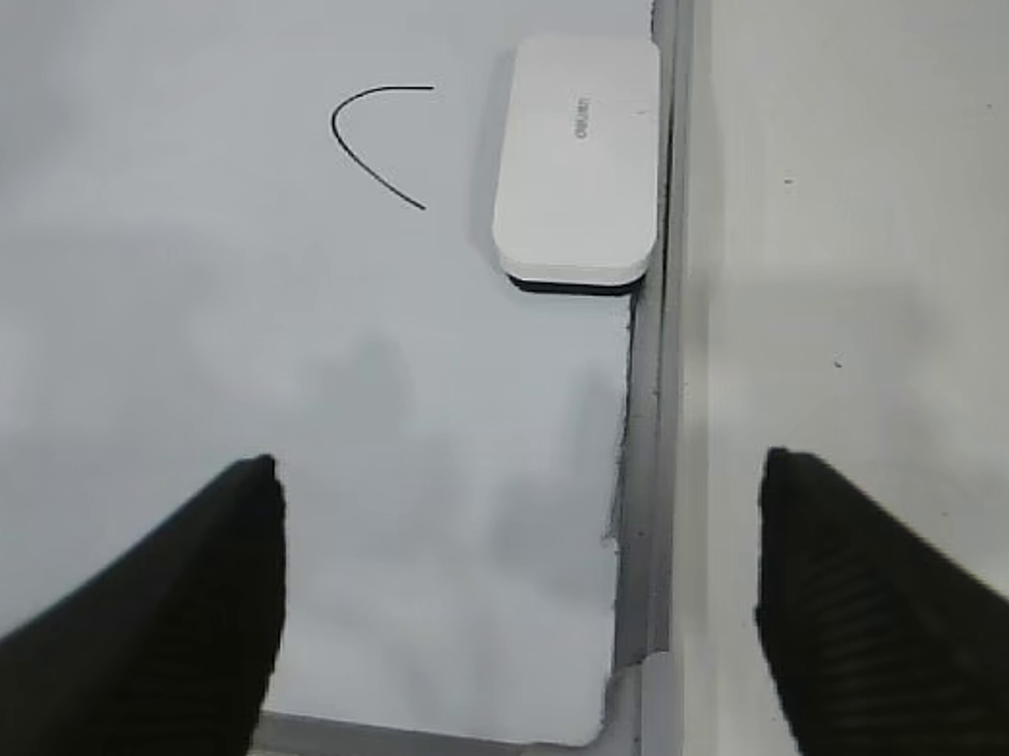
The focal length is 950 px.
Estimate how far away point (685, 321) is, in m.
0.360
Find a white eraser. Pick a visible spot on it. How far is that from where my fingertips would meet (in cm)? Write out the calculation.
Where the fingertips would meet: at (517, 515), depth ≈ 12.1 cm
White eraser: at (575, 221), depth ≈ 34.8 cm
Forward = object depth − fingertip depth = 34.8 − 12.1 = 22.7 cm
Right of the fingertips ≈ 1.9 cm
Down from the fingertips ≈ -6.0 cm
Straight-line distance = √(forward² + right² + down²) = √(22.7² + 1.9² + (-6.0)²) = 23.6 cm
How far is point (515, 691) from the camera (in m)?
0.273
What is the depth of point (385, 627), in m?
0.288
